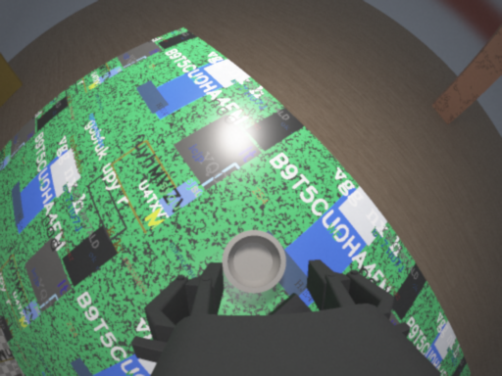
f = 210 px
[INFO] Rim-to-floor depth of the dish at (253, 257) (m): 0.011
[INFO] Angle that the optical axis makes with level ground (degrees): 68
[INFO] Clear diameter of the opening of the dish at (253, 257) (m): 0.046
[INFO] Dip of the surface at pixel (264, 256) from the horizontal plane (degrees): 1
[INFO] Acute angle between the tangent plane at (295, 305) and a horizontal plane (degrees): 0
